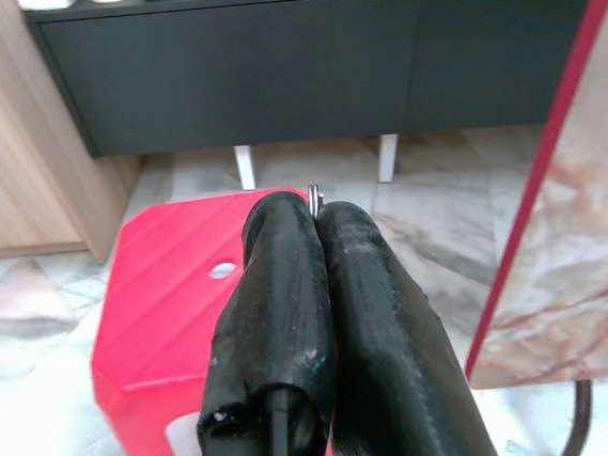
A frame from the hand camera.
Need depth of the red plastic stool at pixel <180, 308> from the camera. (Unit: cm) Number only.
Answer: 44.2
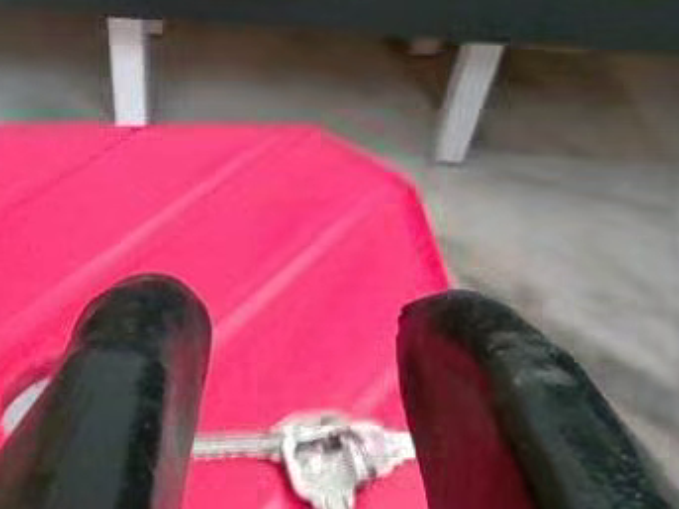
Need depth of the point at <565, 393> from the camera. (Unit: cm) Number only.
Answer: 7.0
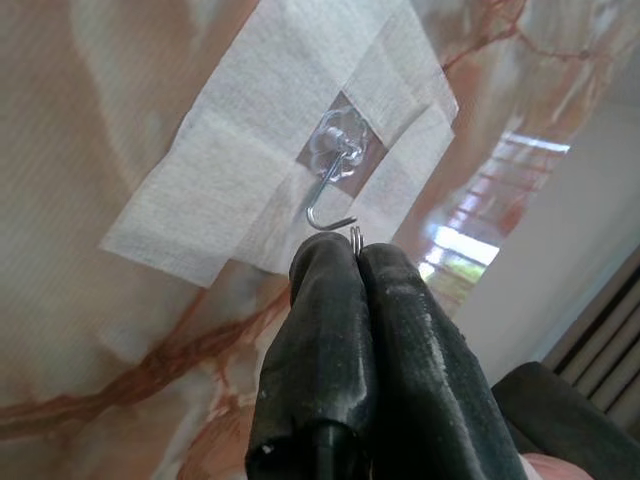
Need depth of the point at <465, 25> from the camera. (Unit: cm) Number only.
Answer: 13.8
